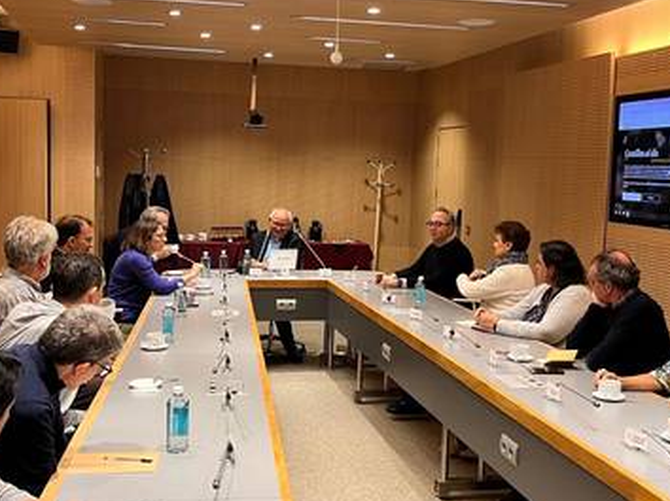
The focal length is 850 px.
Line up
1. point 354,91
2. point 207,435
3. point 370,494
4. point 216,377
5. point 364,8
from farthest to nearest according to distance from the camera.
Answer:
point 354,91
point 364,8
point 370,494
point 216,377
point 207,435

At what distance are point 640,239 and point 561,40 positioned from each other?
2582 mm

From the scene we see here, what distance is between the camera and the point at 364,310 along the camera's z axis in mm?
5757

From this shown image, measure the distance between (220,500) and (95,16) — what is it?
6177 mm

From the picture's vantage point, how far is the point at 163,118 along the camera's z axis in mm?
11361

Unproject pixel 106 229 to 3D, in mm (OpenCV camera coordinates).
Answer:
(-3090, -280, 11582)

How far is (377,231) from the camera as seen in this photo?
470 inches

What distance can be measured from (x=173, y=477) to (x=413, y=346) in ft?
7.98

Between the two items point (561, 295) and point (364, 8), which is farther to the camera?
point (364, 8)

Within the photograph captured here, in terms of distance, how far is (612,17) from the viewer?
23.8 ft

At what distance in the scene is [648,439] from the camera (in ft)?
8.99

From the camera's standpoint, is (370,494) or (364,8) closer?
(370,494)

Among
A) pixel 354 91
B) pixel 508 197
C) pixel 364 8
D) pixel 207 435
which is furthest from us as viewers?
pixel 354 91

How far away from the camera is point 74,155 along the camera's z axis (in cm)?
946

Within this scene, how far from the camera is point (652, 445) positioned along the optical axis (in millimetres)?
2704

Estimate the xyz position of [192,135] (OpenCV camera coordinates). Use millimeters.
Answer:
(-1907, -1539, 11442)

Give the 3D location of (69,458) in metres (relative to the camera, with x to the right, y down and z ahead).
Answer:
(-0.78, 0.61, 2.50)

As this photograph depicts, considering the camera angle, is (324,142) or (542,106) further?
(324,142)

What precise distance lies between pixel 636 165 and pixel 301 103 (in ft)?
19.7

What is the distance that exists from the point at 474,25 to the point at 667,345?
14.1ft

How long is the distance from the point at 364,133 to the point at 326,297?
540 centimetres

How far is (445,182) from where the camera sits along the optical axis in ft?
35.0

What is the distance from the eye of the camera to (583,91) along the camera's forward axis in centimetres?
723
